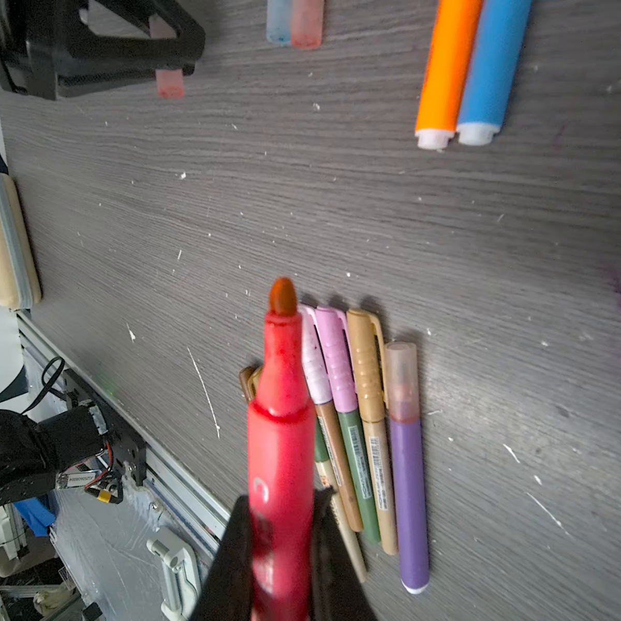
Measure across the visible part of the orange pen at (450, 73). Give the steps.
True span ≈ 1.5 cm
Opposite edges: (426, 69), (466, 77)
Span in the image = √((466 - 426)² + (77 - 69)²) = 41 px
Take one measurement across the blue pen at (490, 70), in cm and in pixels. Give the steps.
True span ≈ 1.6 cm
Opposite edges: (469, 65), (514, 76)
Span in the image = √((514 - 469)² + (76 - 65)²) = 46 px
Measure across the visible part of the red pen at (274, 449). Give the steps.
True span ≈ 1.4 cm
Opposite edges: (248, 449), (314, 449)
Span in the image = 314 - 248 = 66 px
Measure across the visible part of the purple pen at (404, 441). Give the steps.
True span ≈ 13.1 cm
Opposite edges: (399, 342), (414, 593)
Span in the image = √((414 - 399)² + (593 - 342)²) = 251 px
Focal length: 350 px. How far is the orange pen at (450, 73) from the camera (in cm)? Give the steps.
Depth = focal length · true span / span in the image = 350 · 1.5 / 41 = 12.8 cm
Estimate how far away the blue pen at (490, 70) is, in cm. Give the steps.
Depth = focal length · true span / span in the image = 350 · 1.6 / 46 = 12.2 cm
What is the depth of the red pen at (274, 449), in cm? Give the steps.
Depth = focal length · true span / span in the image = 350 · 1.4 / 66 = 7.4 cm
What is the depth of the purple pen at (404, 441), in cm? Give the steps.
Depth = focal length · true span / span in the image = 350 · 13.1 / 251 = 18.3 cm
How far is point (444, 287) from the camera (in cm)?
16.1
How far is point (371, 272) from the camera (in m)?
0.18
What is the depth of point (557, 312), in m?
0.14
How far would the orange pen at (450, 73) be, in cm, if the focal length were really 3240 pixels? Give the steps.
Depth = focal length · true span / span in the image = 3240 · 1.5 / 41 = 118.5 cm
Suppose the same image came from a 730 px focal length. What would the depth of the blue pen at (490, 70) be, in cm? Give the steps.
Depth = focal length · true span / span in the image = 730 · 1.6 / 46 = 25.4 cm
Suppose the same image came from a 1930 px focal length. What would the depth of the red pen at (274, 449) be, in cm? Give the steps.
Depth = focal length · true span / span in the image = 1930 · 1.4 / 66 = 40.9 cm
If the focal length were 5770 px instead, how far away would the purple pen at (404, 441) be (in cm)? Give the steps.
Depth = focal length · true span / span in the image = 5770 · 13.1 / 251 = 301.1 cm
